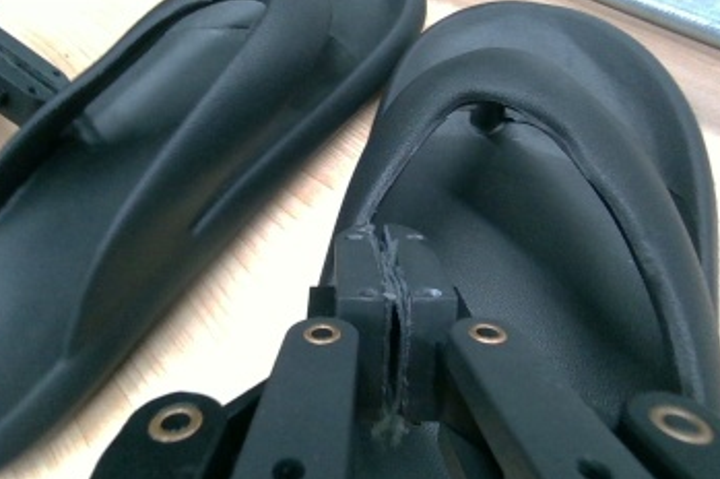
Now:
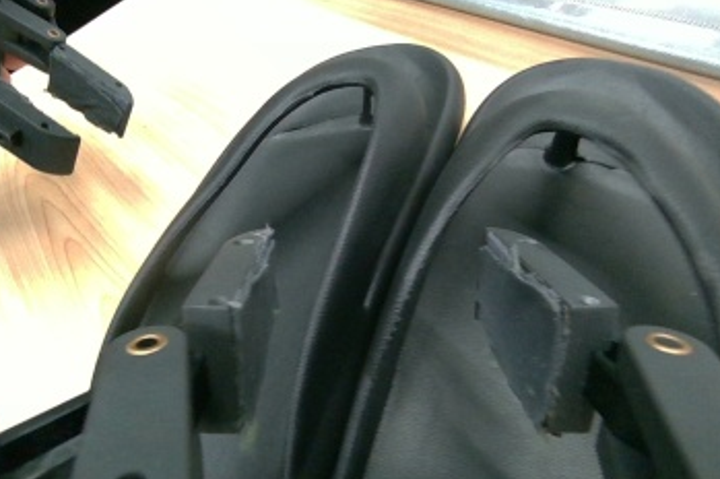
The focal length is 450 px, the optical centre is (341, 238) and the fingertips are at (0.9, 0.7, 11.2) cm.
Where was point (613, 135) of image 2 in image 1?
[543, 106]
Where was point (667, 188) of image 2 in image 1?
[602, 169]
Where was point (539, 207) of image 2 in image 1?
[473, 178]
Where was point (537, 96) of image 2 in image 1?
[458, 58]
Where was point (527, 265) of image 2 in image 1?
[399, 259]
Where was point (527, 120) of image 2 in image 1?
[448, 93]
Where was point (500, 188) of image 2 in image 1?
[429, 159]
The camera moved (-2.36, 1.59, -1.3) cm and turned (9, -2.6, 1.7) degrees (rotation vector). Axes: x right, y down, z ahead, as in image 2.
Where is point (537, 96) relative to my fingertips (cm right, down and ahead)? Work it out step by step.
Match in image 1: (458, 58)
Lens distortion: small
With the camera's turn undone = (458, 58) rotated by (-9, 2.6, -1.7) degrees = (470, 131)
Shift in x = 470 − 537 = -67 px
Pixels from centre = 470 − 341 = 129 px
Depth = (focal length × move right − pixels from centre × move ahead) ÷ shift = (450 × (-2.36) − 129 × (-1.3)) ÷ (-67) = (-1062 − (-167.7)) ÷ (-67) = -894.3 ÷ (-67) = 13.3 cm
Right of the camera = (x − centre x) × depth ÷ focal length = (537 − 341) × 13.3 ÷ 450 = 5.8 cm
Down from the camera = (y − centre y) × depth ÷ focal length = (96 − 238) × 13.3 ÷ 450 = -4.2 cm
From the fingertips = (right, down, depth) − fingertips = (5.8, -4.2, 13.3) − (0.9, 0.7, 11.2) = (4.9, -4.9, 2.1) cm
If I closed now, would that point be between the fingertips? no
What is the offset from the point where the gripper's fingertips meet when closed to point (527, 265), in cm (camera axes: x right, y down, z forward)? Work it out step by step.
Match in image 1: (399, 259)
Lens distortion: small
With the camera's turn undone = (399, 259) rotated by (-9, 2.6, -1.7) degrees = (423, 329)
Shift in x = 423 − 527 = -104 px
Pixels from centre = 423 − 341 = 82 px
Depth = (focal length × move right − pixels from centre × move ahead) ÷ shift = (450 × (-2.36) − 82 × (-1.3)) ÷ (-104) = (-1062 − (-106.6)) ÷ (-104) = -955.4 ÷ (-104) = 9.2 cm
Right of the camera = (x − centre x) × depth ÷ focal length = (527 − 341) × 9.2 ÷ 450 = 3.8 cm
Down from the camera = (y − centre y) × depth ÷ focal length = (265 − 238) × 9.2 ÷ 450 = 0.6 cm
From the fingertips = (right, down, depth) − fingertips = (3.8, 0.6, 9.2) − (0.9, 0.7, 11.2) = (2.9, -0.1, -2.0) cm
If I closed now, would that point be between the fingertips? maybe
